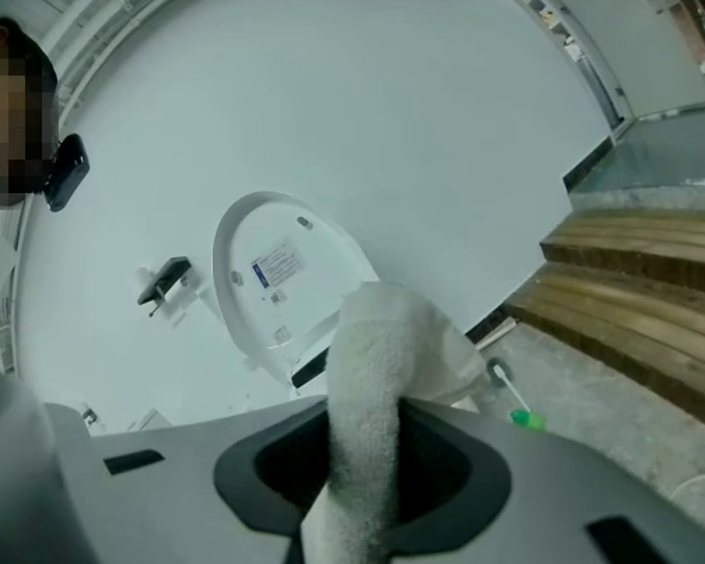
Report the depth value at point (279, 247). 24.3 inches
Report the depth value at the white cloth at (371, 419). 3.0 inches
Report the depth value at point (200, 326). 29.5 inches
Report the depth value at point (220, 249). 23.1 inches
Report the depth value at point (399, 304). 4.2 inches
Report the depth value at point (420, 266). 31.7 inches
